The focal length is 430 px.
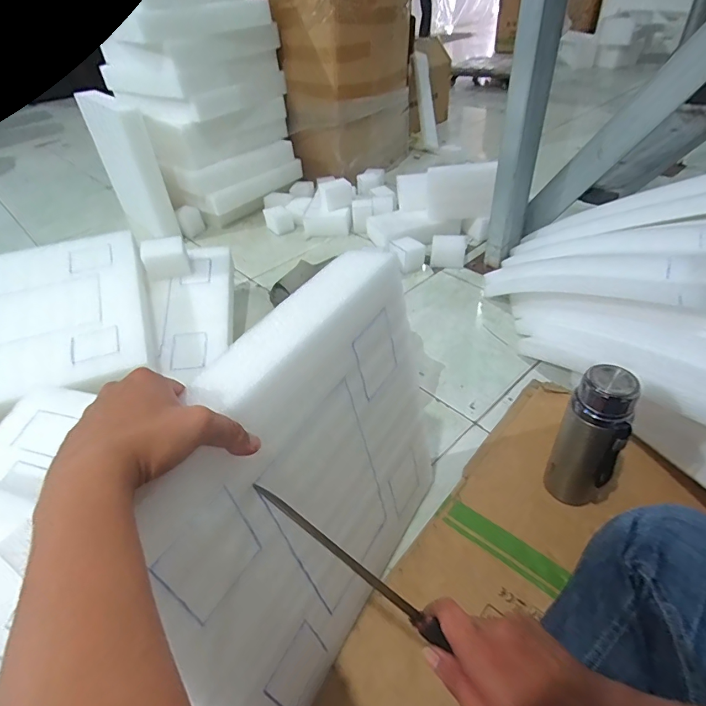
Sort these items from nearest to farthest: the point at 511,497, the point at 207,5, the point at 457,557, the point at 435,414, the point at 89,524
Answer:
the point at 89,524 → the point at 457,557 → the point at 511,497 → the point at 435,414 → the point at 207,5

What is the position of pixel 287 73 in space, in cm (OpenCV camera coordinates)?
(-23.2, -99.0, 152.1)

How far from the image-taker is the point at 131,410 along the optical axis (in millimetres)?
288

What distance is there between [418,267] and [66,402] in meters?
0.928

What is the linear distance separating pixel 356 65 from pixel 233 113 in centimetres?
44.9

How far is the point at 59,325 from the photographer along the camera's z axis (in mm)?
869

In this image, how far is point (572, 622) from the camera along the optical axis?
463 millimetres

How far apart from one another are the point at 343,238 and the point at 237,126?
0.553 metres

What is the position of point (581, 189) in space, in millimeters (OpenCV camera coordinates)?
(589, -422, 1108)

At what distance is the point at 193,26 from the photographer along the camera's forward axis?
1265 mm

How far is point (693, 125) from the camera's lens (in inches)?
57.31

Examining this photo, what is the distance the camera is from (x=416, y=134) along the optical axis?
2163mm

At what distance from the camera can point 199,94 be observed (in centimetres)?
135.4

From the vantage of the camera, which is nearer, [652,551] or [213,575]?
[213,575]

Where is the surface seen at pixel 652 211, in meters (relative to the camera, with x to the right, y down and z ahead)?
(0.567, -0.267, 0.813)

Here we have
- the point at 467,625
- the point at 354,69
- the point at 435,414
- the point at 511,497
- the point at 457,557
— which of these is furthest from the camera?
the point at 354,69

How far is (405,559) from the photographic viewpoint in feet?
2.125

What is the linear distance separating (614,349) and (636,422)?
12.6cm

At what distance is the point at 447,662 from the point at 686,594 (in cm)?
26.9

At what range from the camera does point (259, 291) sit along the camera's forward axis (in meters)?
1.250

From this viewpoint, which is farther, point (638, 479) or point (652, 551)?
point (638, 479)

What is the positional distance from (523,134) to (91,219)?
1.628 meters

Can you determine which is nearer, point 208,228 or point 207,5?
point 207,5
